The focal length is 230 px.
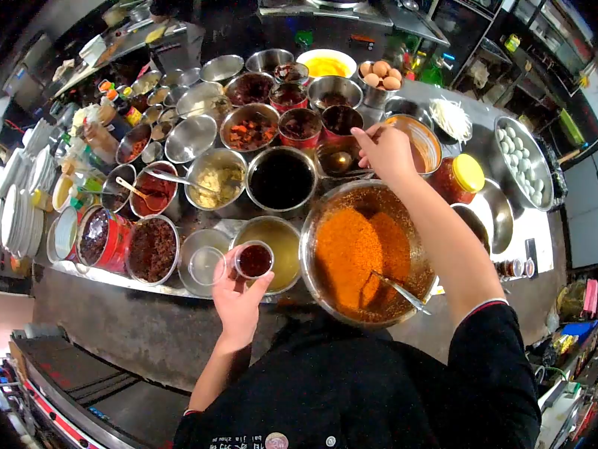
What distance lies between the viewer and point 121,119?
542 millimetres

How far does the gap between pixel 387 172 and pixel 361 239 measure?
239 mm

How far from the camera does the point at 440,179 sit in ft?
1.54

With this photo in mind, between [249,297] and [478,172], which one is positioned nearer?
[249,297]

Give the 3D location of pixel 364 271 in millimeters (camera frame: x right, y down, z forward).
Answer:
(151, 106, 505)

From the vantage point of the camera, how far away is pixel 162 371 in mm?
1232

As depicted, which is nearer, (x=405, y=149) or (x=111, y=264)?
(x=405, y=149)

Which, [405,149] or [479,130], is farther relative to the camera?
[479,130]

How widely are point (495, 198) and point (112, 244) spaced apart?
44.16 inches

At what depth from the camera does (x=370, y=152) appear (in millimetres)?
330

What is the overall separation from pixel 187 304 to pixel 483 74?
3.11 metres

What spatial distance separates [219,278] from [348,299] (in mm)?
301

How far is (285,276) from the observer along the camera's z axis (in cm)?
54.3

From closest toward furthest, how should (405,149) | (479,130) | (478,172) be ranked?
(405,149)
(478,172)
(479,130)

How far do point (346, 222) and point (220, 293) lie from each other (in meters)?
0.34

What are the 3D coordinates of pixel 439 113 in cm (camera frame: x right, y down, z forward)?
(47.7, -37.8, 60.9)

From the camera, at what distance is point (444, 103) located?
2.014 feet

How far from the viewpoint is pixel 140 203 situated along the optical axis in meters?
0.52

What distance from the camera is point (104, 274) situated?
1.851 feet

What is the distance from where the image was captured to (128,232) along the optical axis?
467mm

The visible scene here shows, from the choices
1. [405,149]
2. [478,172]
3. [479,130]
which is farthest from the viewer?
[479,130]

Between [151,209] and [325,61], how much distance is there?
2.446 feet

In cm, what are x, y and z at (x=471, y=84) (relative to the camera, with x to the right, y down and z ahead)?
(174.2, -142.7, 148.8)
